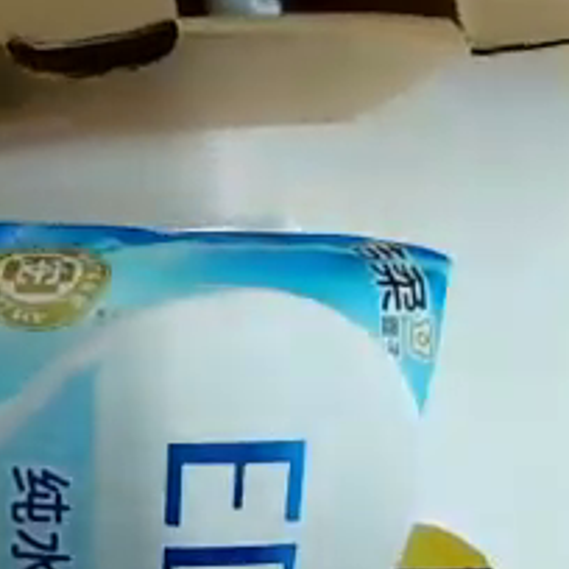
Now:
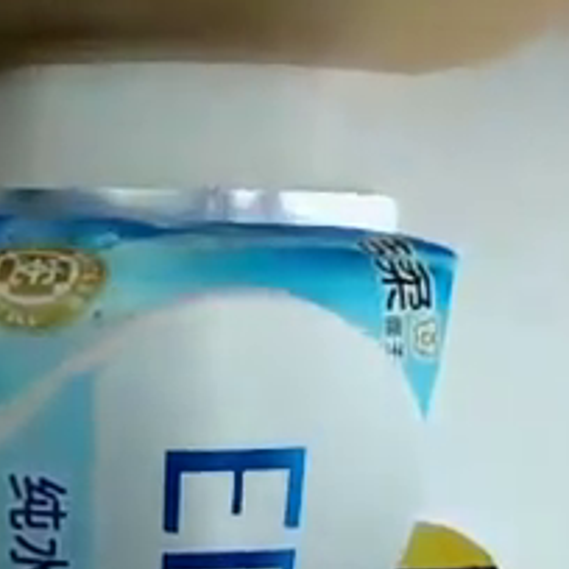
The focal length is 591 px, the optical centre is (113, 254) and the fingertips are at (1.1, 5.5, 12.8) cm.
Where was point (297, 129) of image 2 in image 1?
[235, 172]
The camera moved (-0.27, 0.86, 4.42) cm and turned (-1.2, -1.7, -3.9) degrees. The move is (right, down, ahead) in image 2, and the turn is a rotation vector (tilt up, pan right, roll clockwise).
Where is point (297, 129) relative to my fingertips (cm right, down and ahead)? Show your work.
Same point in image 1: (235, 172)
Lens distortion: too large to triangulate
Depth ≈ 13.8 cm
Right of the camera ≈ 4.5 cm
Down from the camera ≈ -3.1 cm
Offset = (right, down, depth) - fingertips = (4.5, -3.1, 13.8) - (1.1, 5.5, 12.8) = (3.4, -8.6, 1.0) cm
Between the fingers? no
